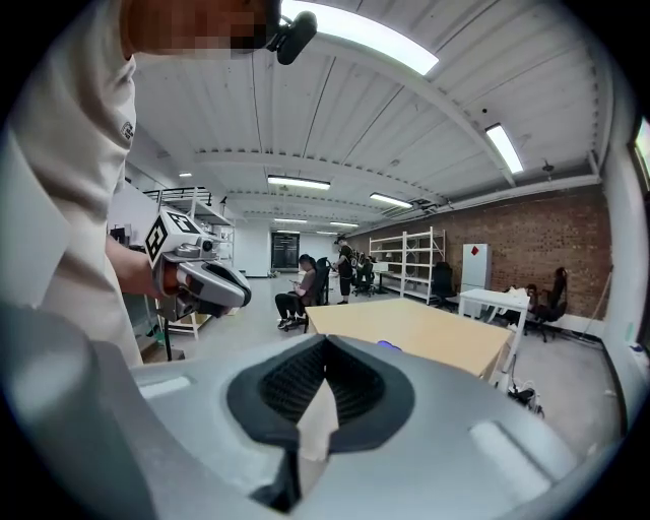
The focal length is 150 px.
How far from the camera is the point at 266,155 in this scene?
233.5 centimetres

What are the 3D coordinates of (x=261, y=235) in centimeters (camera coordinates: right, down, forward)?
(-243.7, -87.5, 551.1)

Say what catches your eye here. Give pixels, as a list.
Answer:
- wet wipe [316,427]

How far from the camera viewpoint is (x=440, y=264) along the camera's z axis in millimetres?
3359

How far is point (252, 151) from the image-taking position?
224.1 cm

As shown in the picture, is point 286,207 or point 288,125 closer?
point 288,125

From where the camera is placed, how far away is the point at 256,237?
5452 millimetres

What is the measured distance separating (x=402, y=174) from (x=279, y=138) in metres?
2.521

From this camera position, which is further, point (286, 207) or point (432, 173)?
point (286, 207)

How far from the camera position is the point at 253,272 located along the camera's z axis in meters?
5.555

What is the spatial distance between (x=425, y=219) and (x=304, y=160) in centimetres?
411.0

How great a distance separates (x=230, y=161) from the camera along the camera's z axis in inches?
85.65

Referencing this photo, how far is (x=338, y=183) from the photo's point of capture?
11.679 ft

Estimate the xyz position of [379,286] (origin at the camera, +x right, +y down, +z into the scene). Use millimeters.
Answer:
(1920, 1033, 5248)

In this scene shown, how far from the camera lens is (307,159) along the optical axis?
100.39 inches

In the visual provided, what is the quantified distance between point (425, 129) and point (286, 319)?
3503 mm

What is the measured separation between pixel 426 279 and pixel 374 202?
2.891m

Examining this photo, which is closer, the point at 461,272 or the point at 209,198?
the point at 461,272
